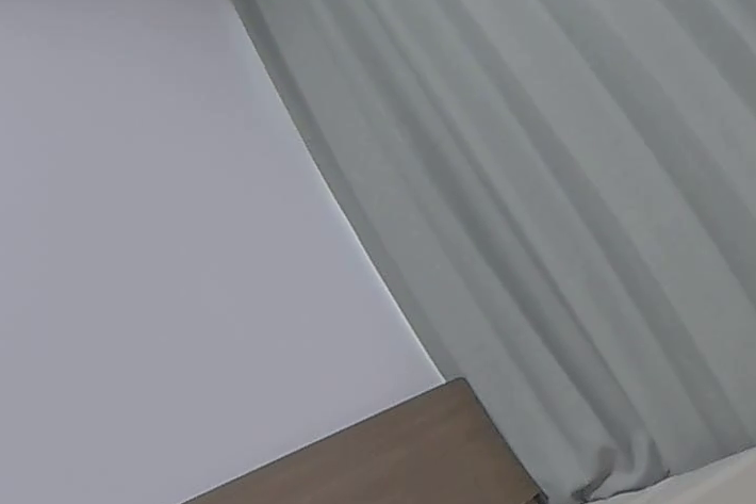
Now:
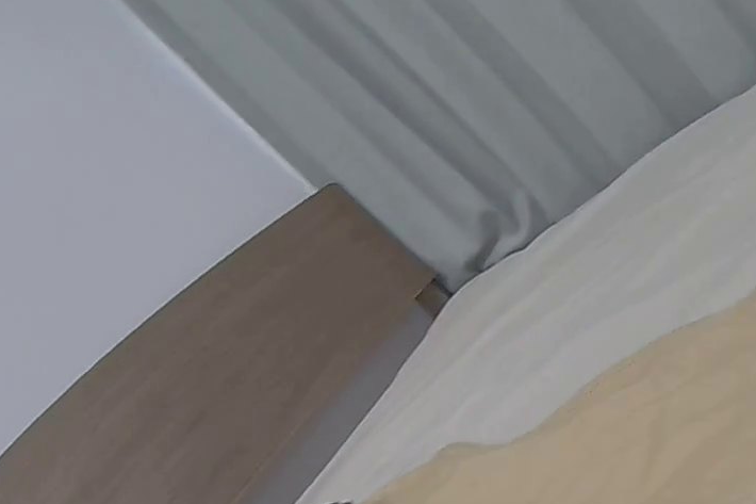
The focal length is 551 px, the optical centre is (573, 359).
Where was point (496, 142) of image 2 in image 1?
[631, 385]
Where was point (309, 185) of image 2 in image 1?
[438, 375]
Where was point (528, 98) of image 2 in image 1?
[671, 350]
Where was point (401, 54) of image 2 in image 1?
[557, 281]
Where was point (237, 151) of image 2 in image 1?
[379, 324]
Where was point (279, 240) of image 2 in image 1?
[398, 424]
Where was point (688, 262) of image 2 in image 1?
out of view
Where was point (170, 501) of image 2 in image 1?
out of view
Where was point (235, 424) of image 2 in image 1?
out of view
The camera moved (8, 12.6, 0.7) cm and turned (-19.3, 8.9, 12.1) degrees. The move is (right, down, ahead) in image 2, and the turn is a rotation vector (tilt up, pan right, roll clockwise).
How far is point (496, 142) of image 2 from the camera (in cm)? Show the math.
Same point in image 1: (631, 385)
Lens distortion: too large to triangulate
Estimated depth ≈ 121.4 cm
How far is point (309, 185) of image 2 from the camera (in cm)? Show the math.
Same point in image 1: (438, 375)
Lens distortion: too large to triangulate
Estimated depth ≈ 141.1 cm
